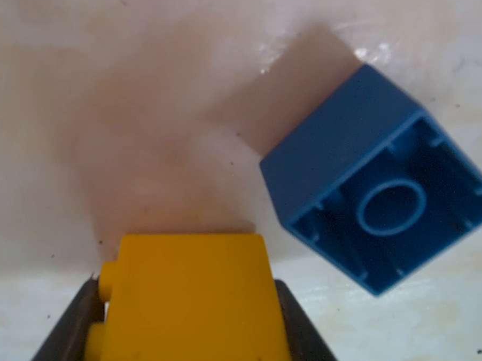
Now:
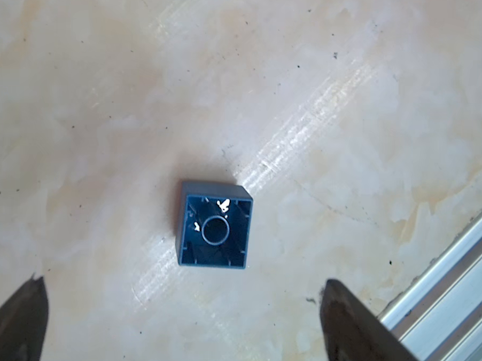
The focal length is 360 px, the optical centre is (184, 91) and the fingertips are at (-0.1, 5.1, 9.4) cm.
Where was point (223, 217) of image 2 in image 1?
[418, 185]
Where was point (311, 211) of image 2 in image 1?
[470, 245]
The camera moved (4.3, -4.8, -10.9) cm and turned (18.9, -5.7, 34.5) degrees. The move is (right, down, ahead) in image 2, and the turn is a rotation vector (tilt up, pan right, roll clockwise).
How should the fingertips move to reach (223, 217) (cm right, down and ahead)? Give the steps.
Same point in image 1: (418, 185)
Lens distortion: small
Without the rotation = (418, 185) rotated by (-18.9, 5.7, -34.5) degrees = (545, 136)
Parallax in x = 545 − 223 = 322 px
Pixels from centre = 545 − 184 = 361 px
Depth = (focal length × move right − pixels from centre × move ahead) / parallax = (360 × 4.3 − 361 × (-10.9)) / 322 = (1548 − (-3934.9)) / 322 = 5482.9 / 322 = 17.0 cm
Right of the camera ≈ 1.8 cm
Down from the camera ≈ 5.6 cm
Offset = (right, down, depth) − fingertips = (1.8, 5.6, 17.0) − (-0.1, 5.1, 9.4) = (1.9, 0.5, 7.6) cm
Is that point where the fingertips would close? no
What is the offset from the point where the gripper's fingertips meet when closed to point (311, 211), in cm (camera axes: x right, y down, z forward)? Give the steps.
Same point in image 1: (470, 245)
Lens distortion: small
Without the rotation = (470, 245) rotated by (-18.9, 5.7, -34.5) degrees = (663, 159)
Parallax in x = 663 − 311 = 352 px
Pixels from centre = 663 − 184 = 479 px
Depth = (focal length × move right − pixels from centre × move ahead) / parallax = (360 × 4.3 − 479 × (-10.9)) / 352 = (1548 − (-5221.1)) / 352 = 6769.1 / 352 = 19.2 cm
Right of the camera ≈ 6.8 cm
Down from the camera ≈ 6.0 cm
Offset = (right, down, depth) − fingertips = (6.8, 6.0, 19.2) − (-0.1, 5.1, 9.4) = (6.9, 0.9, 9.8) cm
Is that point where the fingertips would close? no
